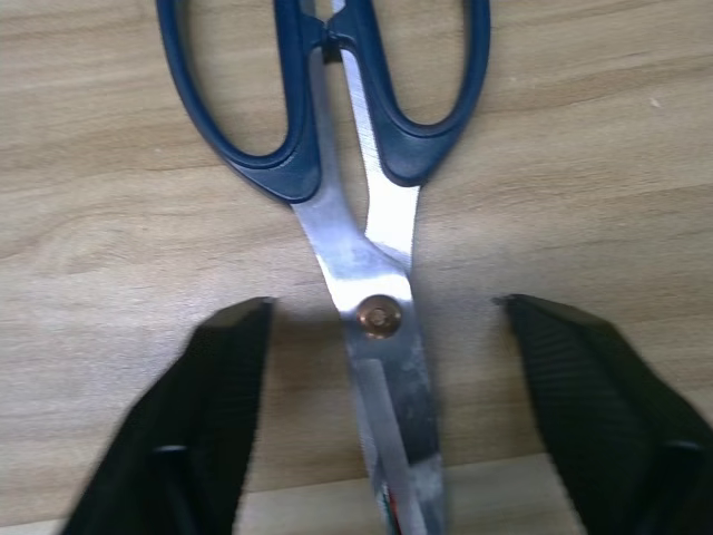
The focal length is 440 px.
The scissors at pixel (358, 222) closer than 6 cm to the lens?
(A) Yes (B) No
B
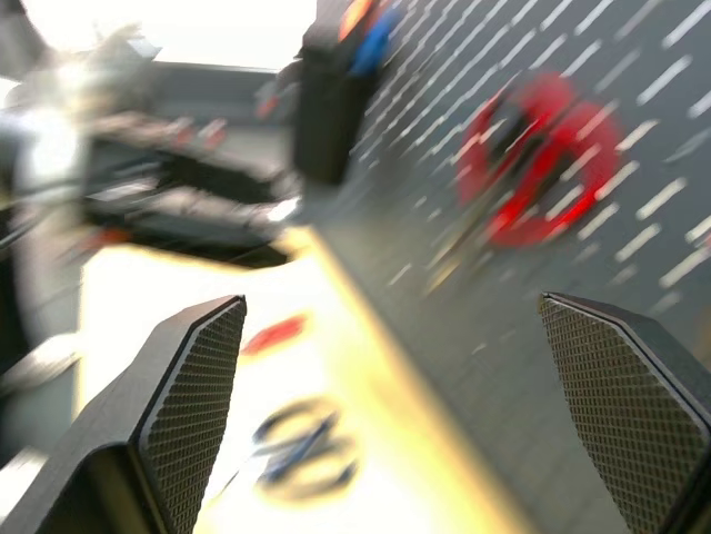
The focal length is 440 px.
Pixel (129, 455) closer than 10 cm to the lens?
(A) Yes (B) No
A
